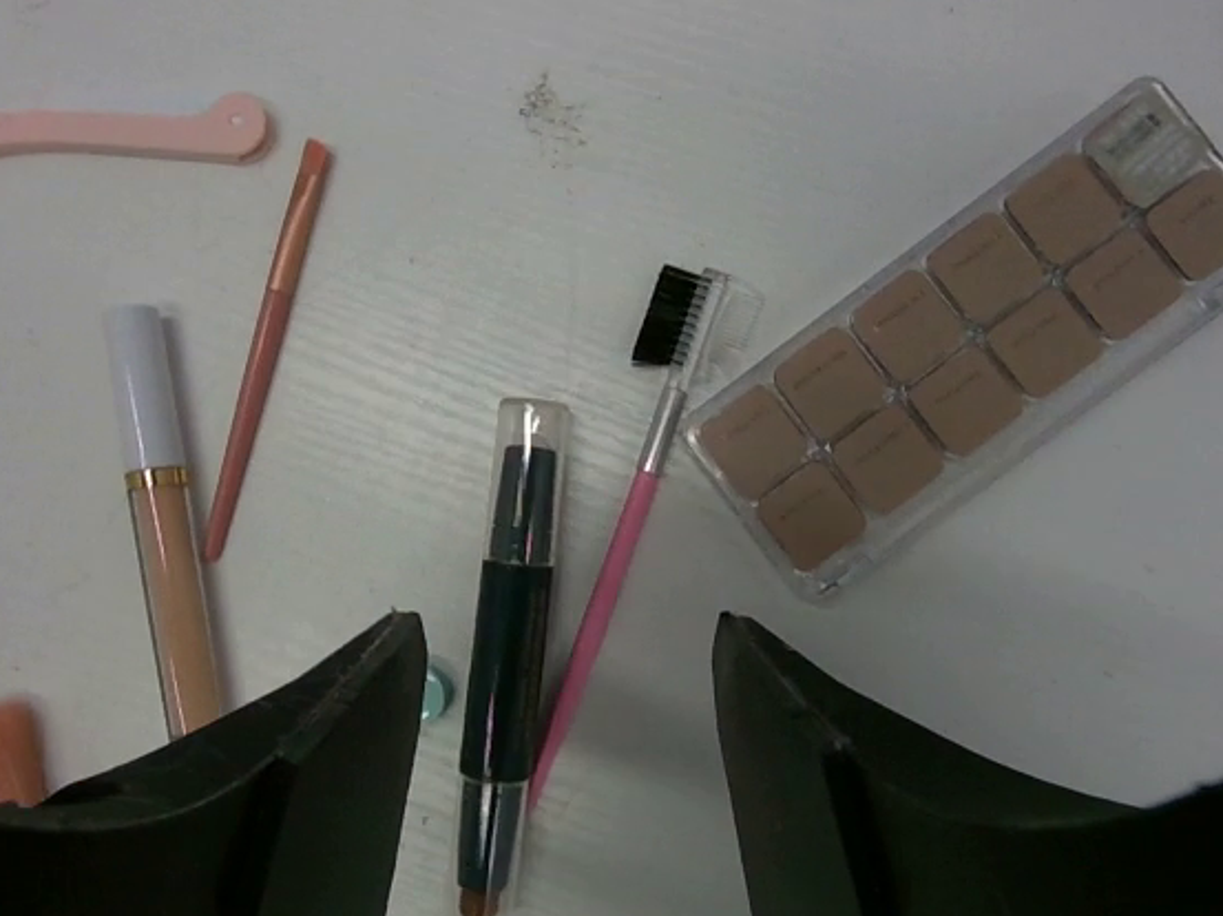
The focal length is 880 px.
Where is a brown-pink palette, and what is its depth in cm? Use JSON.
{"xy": [983, 341], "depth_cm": 18.9}
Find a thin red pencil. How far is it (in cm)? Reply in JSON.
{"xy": [266, 350], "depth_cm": 20.8}
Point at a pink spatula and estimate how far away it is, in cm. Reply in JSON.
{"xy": [67, 136], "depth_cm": 21.3}
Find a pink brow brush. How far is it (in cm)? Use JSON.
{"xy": [622, 565], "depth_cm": 20.3}
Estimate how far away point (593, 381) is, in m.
0.204
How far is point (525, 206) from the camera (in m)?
0.206
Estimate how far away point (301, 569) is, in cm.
20.9
